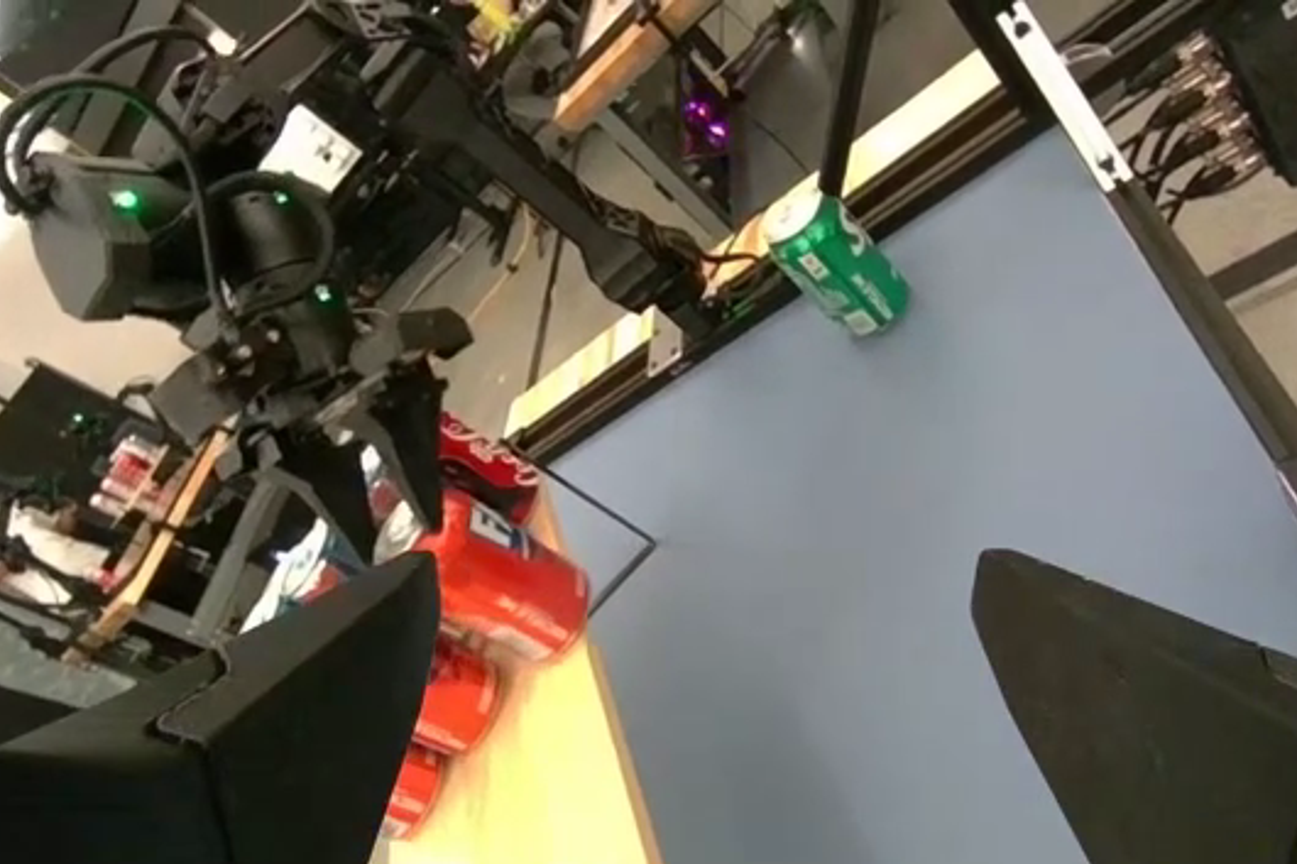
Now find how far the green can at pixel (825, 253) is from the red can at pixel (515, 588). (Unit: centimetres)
About 38.6 centimeters.
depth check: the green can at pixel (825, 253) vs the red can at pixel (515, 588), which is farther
The green can.
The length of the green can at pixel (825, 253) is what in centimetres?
About 14.1 centimeters.
